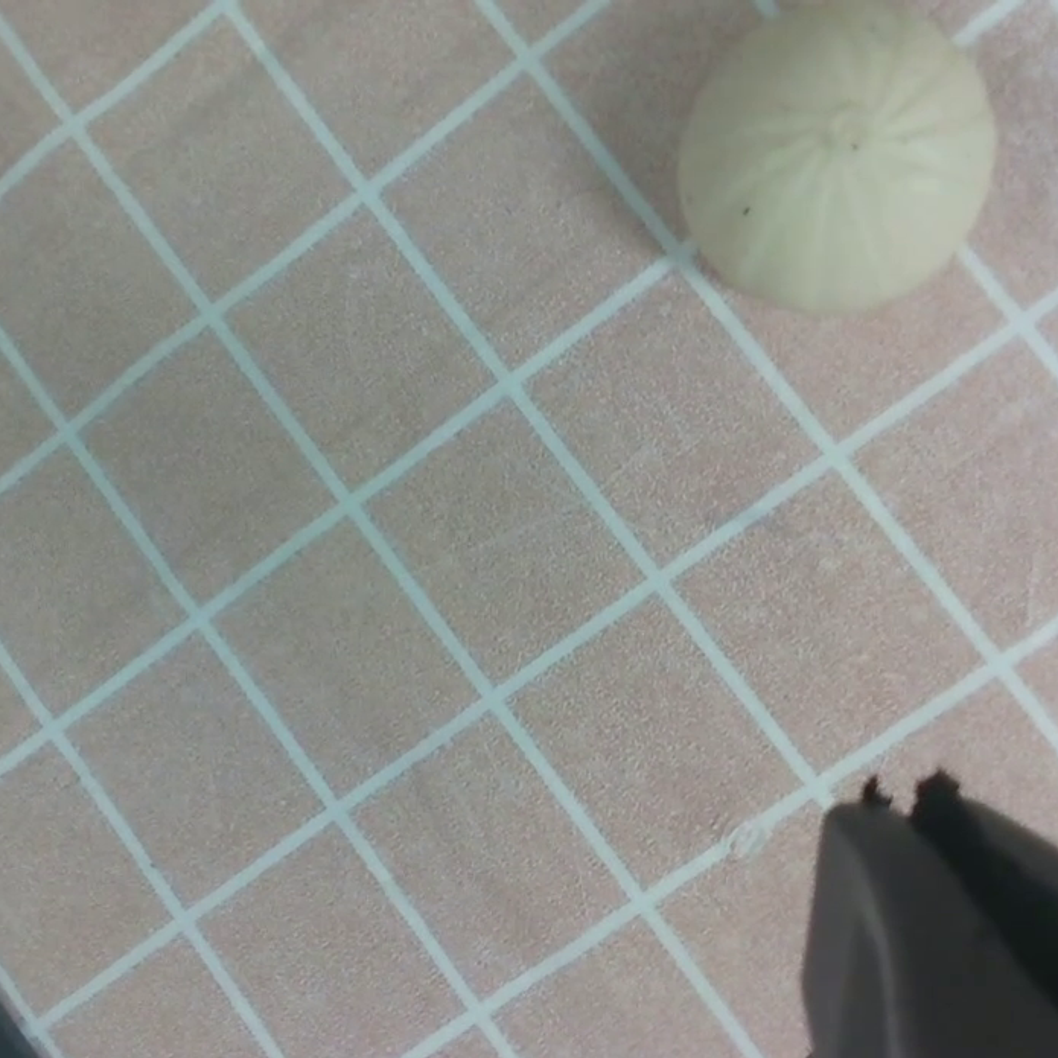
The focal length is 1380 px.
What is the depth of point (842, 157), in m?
0.224
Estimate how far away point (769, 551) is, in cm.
26.5
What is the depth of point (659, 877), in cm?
27.0
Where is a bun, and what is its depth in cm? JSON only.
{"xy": [834, 154], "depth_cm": 22.5}
